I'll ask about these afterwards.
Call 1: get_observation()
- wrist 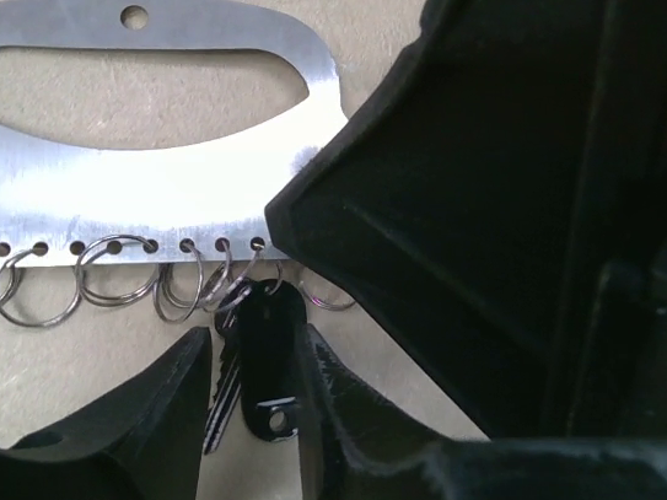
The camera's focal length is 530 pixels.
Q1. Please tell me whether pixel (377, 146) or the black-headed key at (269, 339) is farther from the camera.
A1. The black-headed key at (269, 339)

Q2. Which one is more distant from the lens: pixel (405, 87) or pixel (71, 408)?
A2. Pixel (71, 408)

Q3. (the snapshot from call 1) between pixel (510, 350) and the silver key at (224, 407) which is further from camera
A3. The silver key at (224, 407)

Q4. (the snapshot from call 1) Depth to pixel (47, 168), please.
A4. About 0.146 m

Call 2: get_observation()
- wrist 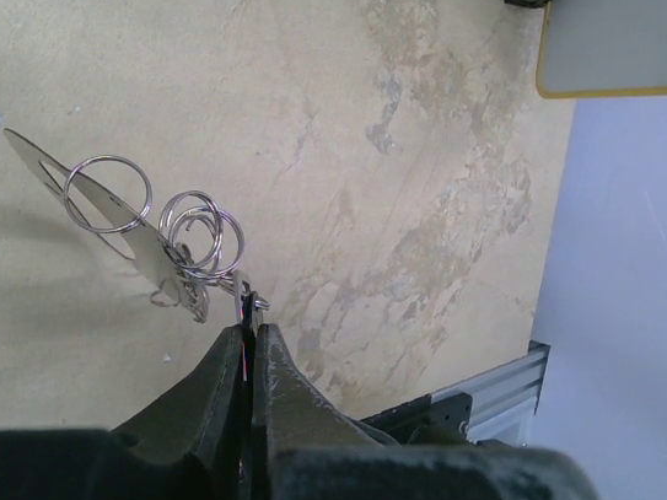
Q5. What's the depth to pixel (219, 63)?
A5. About 0.299 m

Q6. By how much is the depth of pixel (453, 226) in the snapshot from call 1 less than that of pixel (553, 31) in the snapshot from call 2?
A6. 0.418 m

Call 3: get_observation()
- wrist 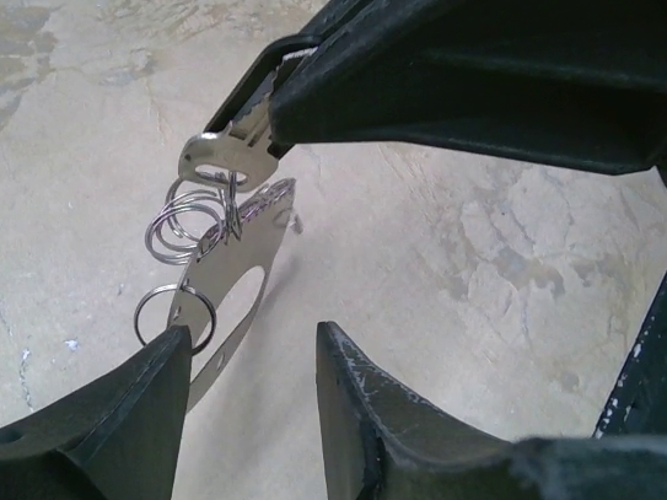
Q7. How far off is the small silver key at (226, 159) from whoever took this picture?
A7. About 0.130 m

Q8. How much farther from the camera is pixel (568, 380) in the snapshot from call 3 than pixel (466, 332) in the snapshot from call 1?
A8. 0.227 m

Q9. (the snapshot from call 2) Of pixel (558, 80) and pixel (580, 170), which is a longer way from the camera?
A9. Pixel (580, 170)

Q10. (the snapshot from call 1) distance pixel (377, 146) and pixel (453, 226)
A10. About 0.017 m

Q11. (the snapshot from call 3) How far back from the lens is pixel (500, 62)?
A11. About 0.099 m

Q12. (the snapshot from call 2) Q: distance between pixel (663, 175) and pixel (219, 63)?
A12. About 0.549 m

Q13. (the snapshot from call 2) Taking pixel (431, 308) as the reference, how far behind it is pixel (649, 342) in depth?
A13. About 0.131 m

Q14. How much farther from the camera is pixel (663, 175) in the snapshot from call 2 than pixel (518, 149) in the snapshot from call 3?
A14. 0.514 m

